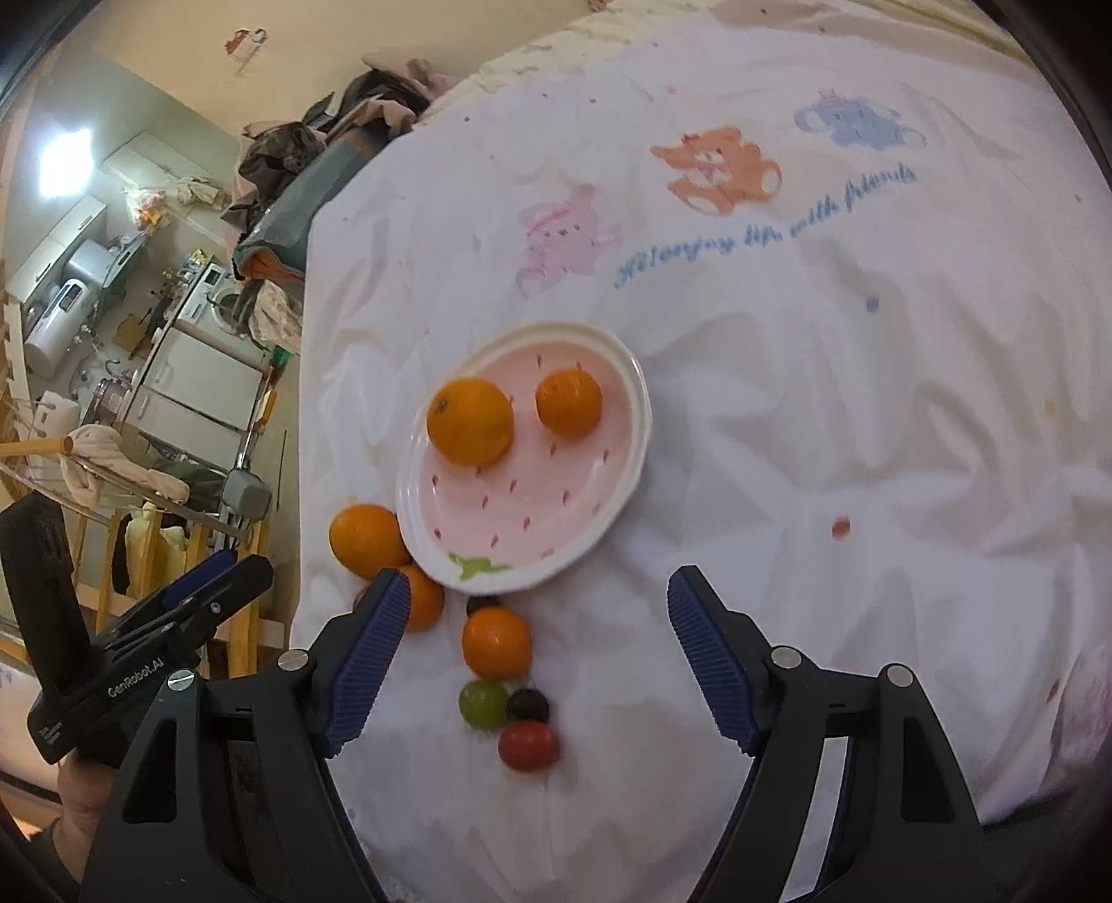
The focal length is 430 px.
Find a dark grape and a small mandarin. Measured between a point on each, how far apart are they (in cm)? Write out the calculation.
Dark grape: pixel (527, 704), depth ≈ 20.3 cm
Small mandarin: pixel (568, 401), depth ≈ 25.9 cm
Difference in the image plane ≈ 16.8 cm
Depth difference = 25.9 - 20.3 = 5.6 cm
Distance = √(difference in the image plane² + depth difference²) = √(16.8² + 5.6²) = 17.7 cm
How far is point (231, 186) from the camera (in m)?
1.971
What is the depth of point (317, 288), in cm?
48.7
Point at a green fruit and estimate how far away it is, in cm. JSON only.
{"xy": [482, 702], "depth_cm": 21.0}
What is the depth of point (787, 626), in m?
0.153
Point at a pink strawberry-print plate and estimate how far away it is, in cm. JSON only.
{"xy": [629, 478], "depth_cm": 22.0}
